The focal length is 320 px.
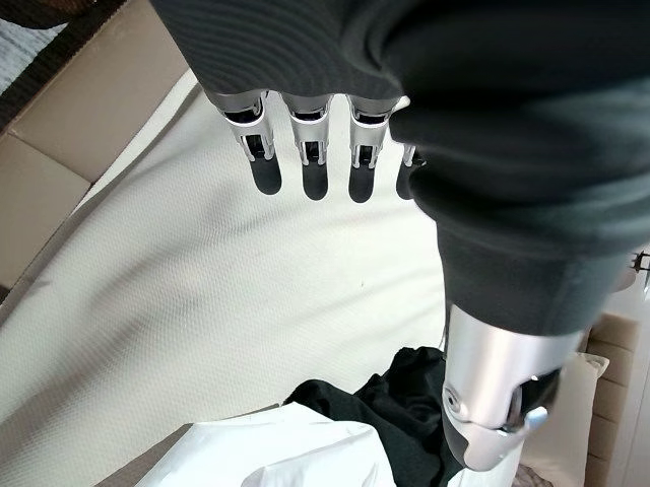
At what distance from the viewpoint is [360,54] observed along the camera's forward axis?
6.0 cm

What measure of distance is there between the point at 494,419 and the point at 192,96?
412 mm

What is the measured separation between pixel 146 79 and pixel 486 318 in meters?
0.421

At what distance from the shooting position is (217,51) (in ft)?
0.245

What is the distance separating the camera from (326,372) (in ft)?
1.076

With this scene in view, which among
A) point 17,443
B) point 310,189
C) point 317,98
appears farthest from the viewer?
point 17,443

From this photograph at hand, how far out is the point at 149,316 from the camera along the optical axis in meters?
0.256

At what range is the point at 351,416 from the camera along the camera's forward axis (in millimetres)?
311

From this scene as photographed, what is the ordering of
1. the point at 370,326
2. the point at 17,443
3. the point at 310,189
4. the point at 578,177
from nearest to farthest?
1. the point at 578,177
2. the point at 310,189
3. the point at 17,443
4. the point at 370,326

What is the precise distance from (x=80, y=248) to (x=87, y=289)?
0.040 metres

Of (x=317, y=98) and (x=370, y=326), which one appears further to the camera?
(x=370, y=326)

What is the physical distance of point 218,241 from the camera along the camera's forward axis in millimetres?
273

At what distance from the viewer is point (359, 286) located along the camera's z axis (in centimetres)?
34.2

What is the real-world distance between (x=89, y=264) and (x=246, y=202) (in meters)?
0.145

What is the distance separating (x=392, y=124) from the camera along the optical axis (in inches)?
2.50

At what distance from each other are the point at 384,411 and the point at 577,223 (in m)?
0.351

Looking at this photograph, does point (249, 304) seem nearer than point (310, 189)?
No

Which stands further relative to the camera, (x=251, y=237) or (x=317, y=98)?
(x=251, y=237)

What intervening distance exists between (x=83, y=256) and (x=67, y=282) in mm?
25

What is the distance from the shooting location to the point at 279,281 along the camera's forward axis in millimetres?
285

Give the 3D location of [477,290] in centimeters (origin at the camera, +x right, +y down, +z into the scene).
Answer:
(2.7, 0.4, 6.3)

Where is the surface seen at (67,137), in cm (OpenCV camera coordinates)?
(-26.4, -12.8, 30.9)

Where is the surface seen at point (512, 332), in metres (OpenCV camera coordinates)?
(0.034, 0.012, 0.064)
